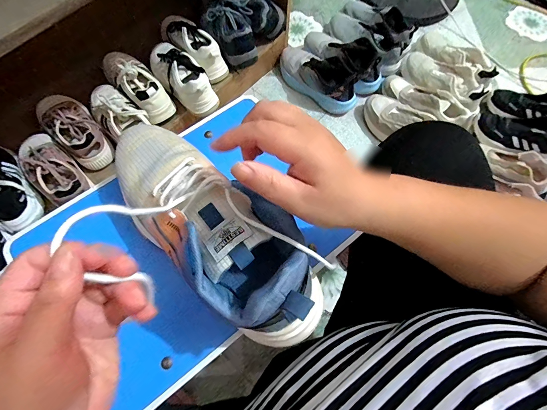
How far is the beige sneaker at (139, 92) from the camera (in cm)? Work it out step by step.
Opposite edges: (106, 54), (171, 117)
Actual size across the view: about 22.6 cm
Size in the image = sqrt((171 - 106)^2 + (117 - 54)^2) = 91 px
Focal length: about 300 px
Depth = focal length * actual size / size in the image = 300 * 22.6 / 91 = 74.5 cm
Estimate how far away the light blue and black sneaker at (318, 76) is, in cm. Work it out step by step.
Opposite edges: (282, 51), (356, 102)
Actual size across the view: about 27.5 cm
Size in the image = sqrt((356 - 282)^2 + (102 - 51)^2) = 90 px
Depth = focal length * actual size / size in the image = 300 * 27.5 / 90 = 91.7 cm
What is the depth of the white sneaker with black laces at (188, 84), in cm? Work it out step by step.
Opposite edges: (153, 47), (215, 110)
Actual size across the view: about 23.4 cm
Size in the image = sqrt((215 - 153)^2 + (110 - 47)^2) = 88 px
Depth = focal length * actual size / size in the image = 300 * 23.4 / 88 = 79.8 cm
